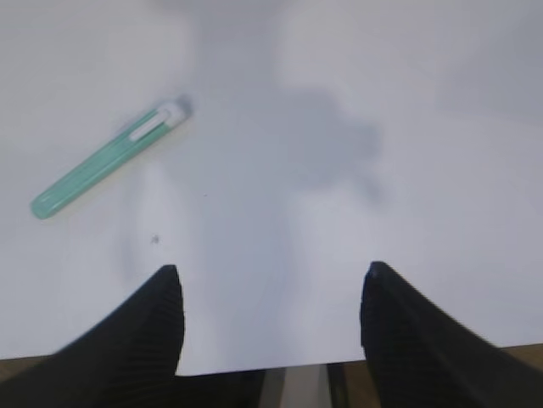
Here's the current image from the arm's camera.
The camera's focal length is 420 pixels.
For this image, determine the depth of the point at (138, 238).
Estimated at 283 mm.
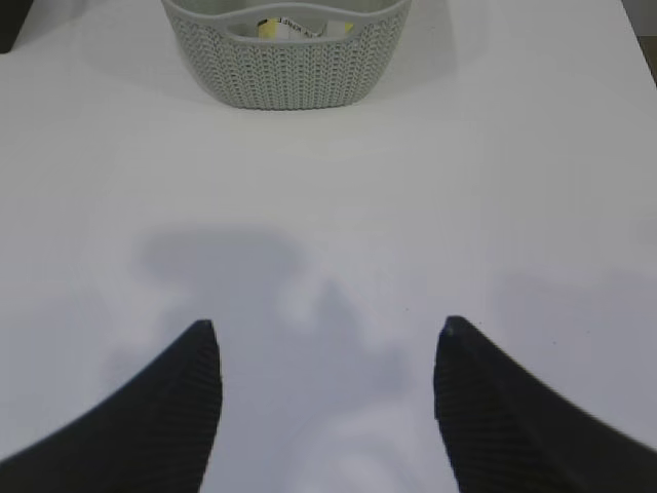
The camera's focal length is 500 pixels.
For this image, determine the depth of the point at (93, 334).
Estimated at 285 mm.
